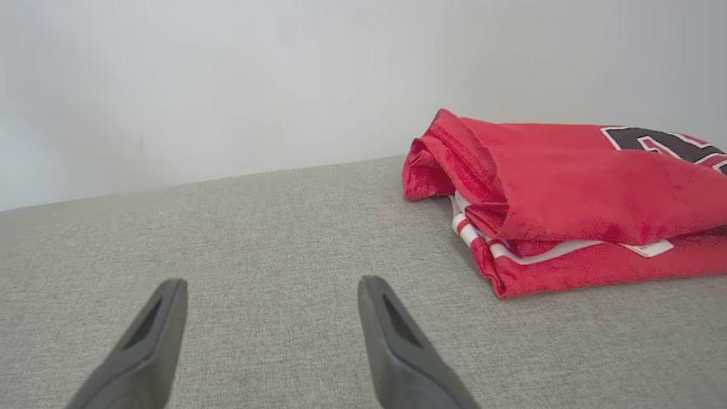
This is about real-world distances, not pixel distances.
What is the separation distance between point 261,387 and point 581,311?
156mm

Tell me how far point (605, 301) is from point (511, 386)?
78 millimetres

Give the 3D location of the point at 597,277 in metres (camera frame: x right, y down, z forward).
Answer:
(0.116, 0.037, 0.232)

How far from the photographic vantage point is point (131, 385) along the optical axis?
0.066 meters

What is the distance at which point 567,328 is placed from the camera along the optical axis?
0.681 feet

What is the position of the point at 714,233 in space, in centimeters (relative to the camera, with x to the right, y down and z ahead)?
(18.6, 1.7, 25.8)

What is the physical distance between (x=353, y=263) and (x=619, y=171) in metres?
0.158

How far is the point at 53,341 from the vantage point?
0.612 ft

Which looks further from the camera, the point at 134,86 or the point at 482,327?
the point at 134,86

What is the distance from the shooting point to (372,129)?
0.599 metres

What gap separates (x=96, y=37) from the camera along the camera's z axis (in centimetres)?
48.2

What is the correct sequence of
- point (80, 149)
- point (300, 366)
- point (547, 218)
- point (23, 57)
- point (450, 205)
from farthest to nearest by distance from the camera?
1. point (80, 149)
2. point (23, 57)
3. point (450, 205)
4. point (547, 218)
5. point (300, 366)

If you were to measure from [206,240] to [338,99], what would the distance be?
34.6 centimetres

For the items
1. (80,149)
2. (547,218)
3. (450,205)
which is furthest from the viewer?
(80,149)

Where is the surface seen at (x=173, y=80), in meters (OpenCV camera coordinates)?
(-0.231, -0.152, 0.519)

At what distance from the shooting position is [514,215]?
22.2 cm

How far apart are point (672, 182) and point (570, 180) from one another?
5.9 centimetres

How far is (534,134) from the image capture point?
0.345 metres

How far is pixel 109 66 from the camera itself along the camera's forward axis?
0.496 metres

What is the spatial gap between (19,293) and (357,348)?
20.8cm

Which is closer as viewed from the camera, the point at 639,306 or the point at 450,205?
the point at 639,306

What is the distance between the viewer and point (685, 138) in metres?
0.344
